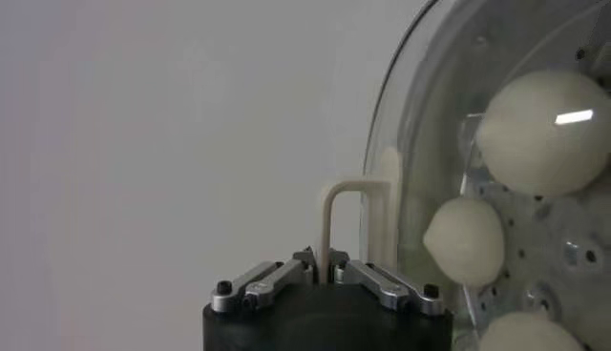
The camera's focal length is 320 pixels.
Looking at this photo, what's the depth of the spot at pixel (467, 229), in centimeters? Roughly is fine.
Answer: ~26cm
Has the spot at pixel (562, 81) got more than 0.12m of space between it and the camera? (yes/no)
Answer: yes
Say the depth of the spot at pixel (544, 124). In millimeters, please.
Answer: ~177mm
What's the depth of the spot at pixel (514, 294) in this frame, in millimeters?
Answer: ~246mm
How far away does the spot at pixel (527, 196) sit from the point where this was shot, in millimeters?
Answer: ~233mm
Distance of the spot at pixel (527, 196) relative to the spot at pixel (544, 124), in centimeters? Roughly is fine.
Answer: ~8cm
